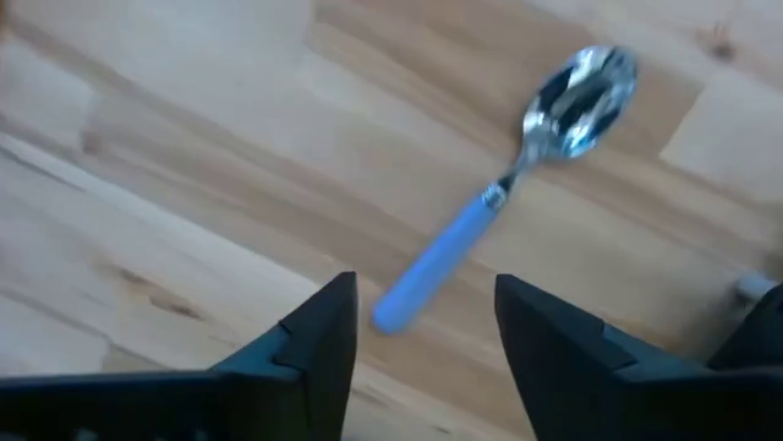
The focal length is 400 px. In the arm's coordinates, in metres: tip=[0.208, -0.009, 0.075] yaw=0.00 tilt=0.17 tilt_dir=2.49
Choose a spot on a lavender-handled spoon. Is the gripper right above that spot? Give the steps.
Lavender-handled spoon: at (460, 235)
Spot straight below the gripper: (446, 212)
Offset right in the image ≈ 0.008 m
Offset up in the image ≈ -0.010 m
Image right, in the arm's axes = (cos(yaw), sin(yaw)) = (cos(0.00), sin(0.00)) = (1.000, 0.000)
Image up, in the arm's axes = (-sin(yaw), cos(yaw)) = (0.000, 1.000)
Move = offset right × image right + offset up × image up = 0.008 × (1.000, 0.000) + (-0.010) × (0.000, 1.000) = (0.008, -0.010) m
Goal = tip + move = (0.208, -0.009) + (0.008, -0.010) = (0.216, -0.019) m
Length of the move = √(0.008² + (-0.010)²) = 0.013 m
Lined up (within 0.02 m)? 0.013 < 0.02, so yes
